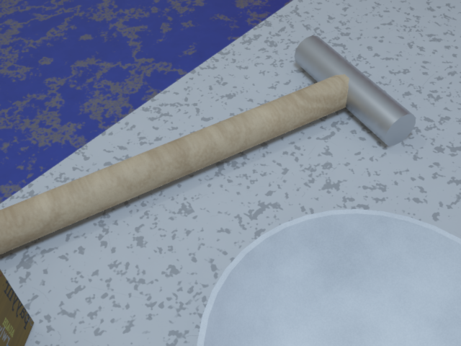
the hammer near x=214, y=145–the surface at x=86, y=162 distance: 4 inches
the hammer near x=214, y=145 depth (from camera): 14 inches
larger camera distance the surface at x=9, y=334 or the surface at x=442, y=220: The surface at x=442, y=220
distance camera to the surface at x=86, y=162: 15 inches
distance camera to the surface at x=361, y=112: 15 inches
the surface at x=352, y=262 camera range: 12 inches
the surface at x=301, y=103 distance from viewpoint: 15 inches
